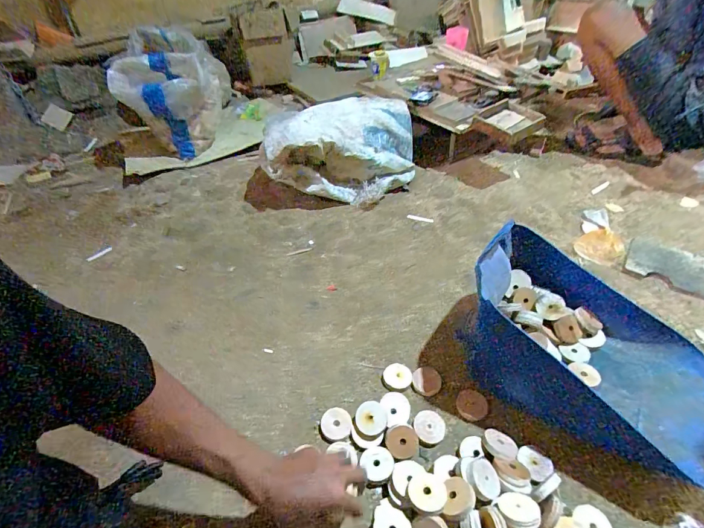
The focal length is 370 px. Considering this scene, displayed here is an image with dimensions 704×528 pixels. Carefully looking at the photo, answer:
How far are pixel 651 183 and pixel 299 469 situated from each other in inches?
47.86

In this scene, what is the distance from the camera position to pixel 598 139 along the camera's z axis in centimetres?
121.0

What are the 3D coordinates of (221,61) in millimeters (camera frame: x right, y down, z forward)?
(-580, -897, 1623)

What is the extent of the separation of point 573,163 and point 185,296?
117.5cm

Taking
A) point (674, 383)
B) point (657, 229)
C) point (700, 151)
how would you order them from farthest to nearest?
point (700, 151), point (657, 229), point (674, 383)

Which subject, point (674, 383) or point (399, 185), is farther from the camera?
point (399, 185)

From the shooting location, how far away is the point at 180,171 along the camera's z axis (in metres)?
1.251

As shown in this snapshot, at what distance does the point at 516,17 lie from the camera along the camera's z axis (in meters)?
1.572

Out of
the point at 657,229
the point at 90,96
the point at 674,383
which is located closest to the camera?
the point at 674,383

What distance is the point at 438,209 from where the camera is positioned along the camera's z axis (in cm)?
106.5

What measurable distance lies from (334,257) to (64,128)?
1.190 m

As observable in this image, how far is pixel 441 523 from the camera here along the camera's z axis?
0.500m

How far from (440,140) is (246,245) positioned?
2.328 ft

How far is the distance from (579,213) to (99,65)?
1.491m

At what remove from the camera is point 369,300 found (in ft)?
2.793

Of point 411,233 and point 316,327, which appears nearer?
point 316,327

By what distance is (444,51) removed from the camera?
1.228 m

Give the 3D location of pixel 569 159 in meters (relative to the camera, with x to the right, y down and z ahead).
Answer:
(0.677, -0.325, 1.189)

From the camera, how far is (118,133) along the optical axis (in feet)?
4.402

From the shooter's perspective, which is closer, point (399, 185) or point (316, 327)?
point (316, 327)

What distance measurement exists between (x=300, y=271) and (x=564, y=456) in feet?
2.021

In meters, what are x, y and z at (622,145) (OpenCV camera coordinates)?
(0.816, -0.360, 1.161)

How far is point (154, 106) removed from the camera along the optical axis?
3.932 ft
